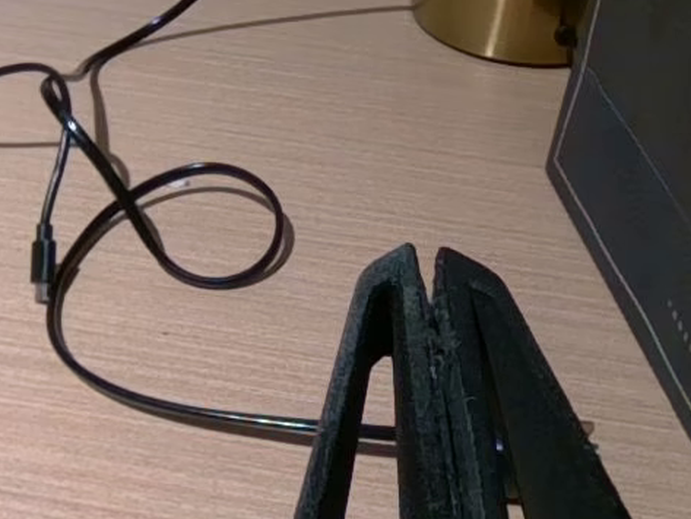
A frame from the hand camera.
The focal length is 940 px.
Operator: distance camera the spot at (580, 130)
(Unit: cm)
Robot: 37.1 centimeters
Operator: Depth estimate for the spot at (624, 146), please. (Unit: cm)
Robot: 33.6 centimeters
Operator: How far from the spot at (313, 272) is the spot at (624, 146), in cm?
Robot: 12.0 centimeters
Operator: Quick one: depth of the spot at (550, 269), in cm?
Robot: 36.4 centimeters
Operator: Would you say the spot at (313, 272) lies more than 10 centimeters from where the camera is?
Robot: Yes
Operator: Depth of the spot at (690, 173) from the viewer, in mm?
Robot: 293 millimeters
